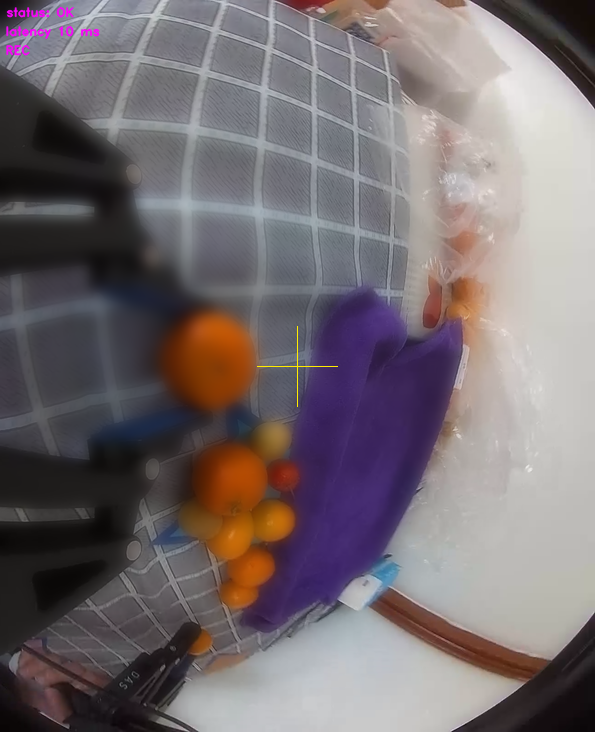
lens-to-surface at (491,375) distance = 30.6 centimeters
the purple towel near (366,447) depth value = 25.0 centimeters
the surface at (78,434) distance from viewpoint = 10.4 centimeters
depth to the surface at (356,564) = 31.4 centimeters
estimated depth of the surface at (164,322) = 11.9 centimeters
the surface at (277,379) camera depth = 16.9 centimeters
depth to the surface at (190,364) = 10.0 centimeters
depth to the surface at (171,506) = 14.5 centimeters
